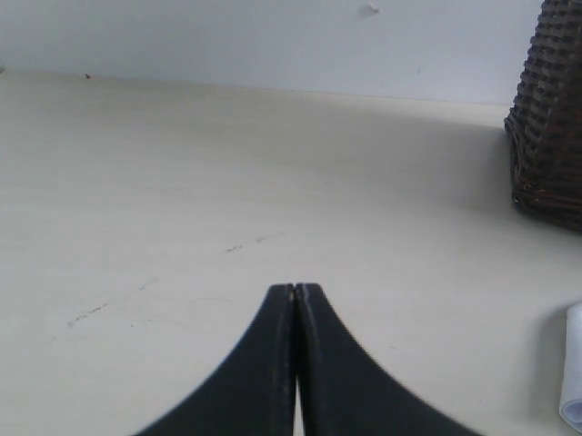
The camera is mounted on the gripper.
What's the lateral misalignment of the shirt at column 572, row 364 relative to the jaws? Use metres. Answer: Right 0.19 m
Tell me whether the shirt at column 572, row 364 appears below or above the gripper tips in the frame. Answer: Below
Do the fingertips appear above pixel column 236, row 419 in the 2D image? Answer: Yes
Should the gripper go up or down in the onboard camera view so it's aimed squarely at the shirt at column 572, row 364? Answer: Down
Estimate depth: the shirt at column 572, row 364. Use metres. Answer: 0.30 m
